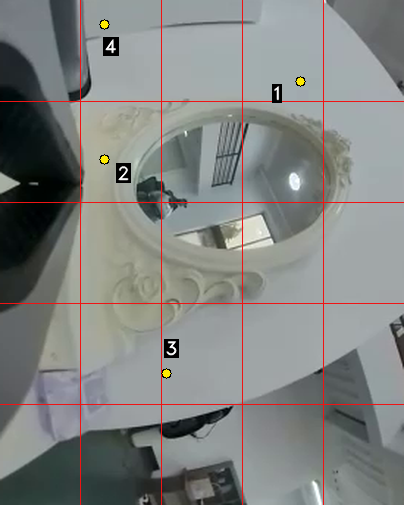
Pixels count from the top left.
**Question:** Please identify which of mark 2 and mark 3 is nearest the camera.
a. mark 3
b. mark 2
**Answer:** a

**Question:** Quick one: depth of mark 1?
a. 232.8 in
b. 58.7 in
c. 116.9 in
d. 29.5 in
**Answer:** d

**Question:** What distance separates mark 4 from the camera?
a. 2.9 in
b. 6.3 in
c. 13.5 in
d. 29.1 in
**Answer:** d

